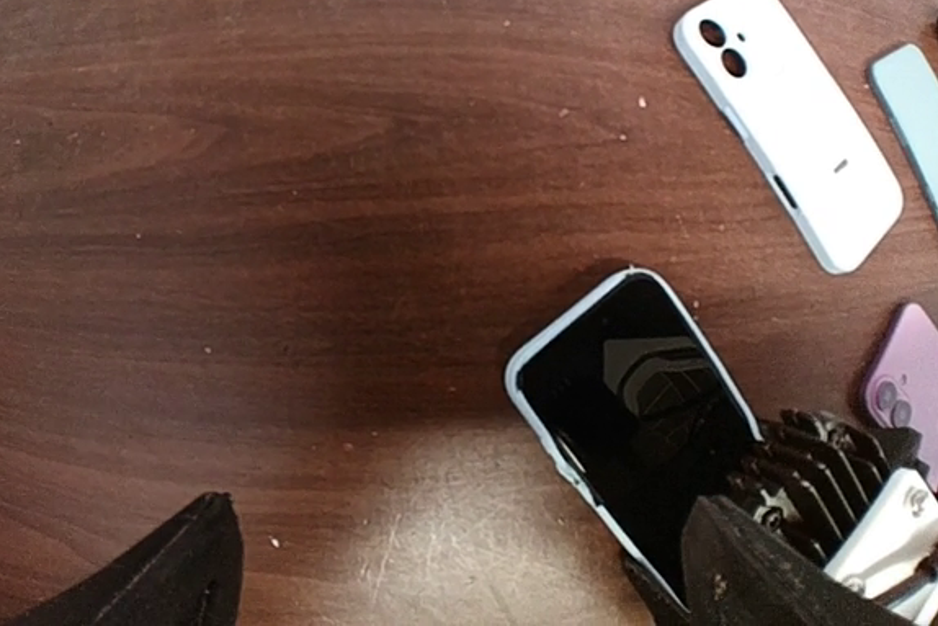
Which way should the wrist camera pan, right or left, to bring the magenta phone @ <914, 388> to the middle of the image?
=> Right.
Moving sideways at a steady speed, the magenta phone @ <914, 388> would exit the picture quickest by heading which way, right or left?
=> Right.
